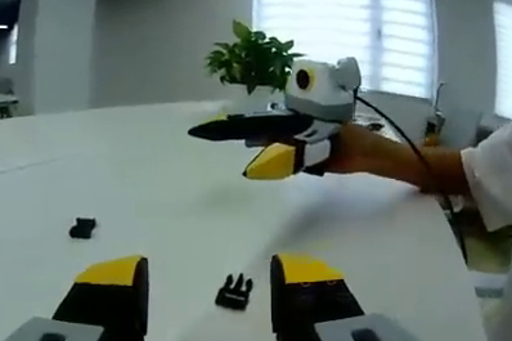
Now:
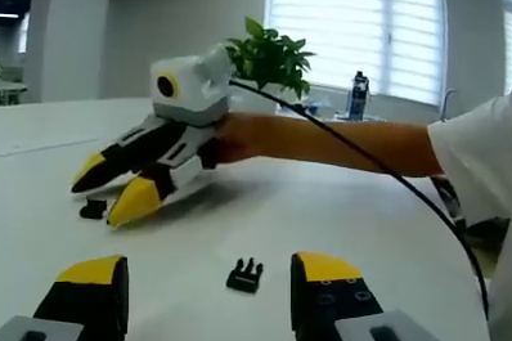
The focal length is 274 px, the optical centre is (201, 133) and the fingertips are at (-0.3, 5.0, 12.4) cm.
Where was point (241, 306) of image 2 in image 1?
[231, 324]
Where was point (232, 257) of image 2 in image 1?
[221, 273]
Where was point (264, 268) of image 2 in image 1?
[253, 284]
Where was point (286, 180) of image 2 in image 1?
[277, 188]
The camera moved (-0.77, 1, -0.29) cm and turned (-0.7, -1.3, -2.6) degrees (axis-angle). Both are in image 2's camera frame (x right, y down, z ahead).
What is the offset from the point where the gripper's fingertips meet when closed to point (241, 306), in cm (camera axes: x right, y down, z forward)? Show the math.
Match in image 1: (231, 324)
Lens distortion: too large to triangulate
Depth by eye ~ 13.8 cm
Right of the camera ~ 2.4 cm
Down from the camera ~ 10.3 cm
Offset = (right, down, depth) - fingertips = (2.4, 10.3, 13.8) - (-0.3, 5.0, 12.4) = (2.7, 5.3, 1.4) cm
Between the fingers? no
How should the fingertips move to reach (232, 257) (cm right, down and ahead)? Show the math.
Match in image 1: (221, 273)
Lens distortion: too large to triangulate
Depth by eye ~ 18.9 cm
Right of the camera ~ 2.4 cm
Down from the camera ~ 9.2 cm
Offset = (right, down, depth) - fingertips = (2.4, 9.2, 18.9) - (-0.3, 5.0, 12.4) = (2.7, 4.2, 6.5) cm
Between the fingers? no
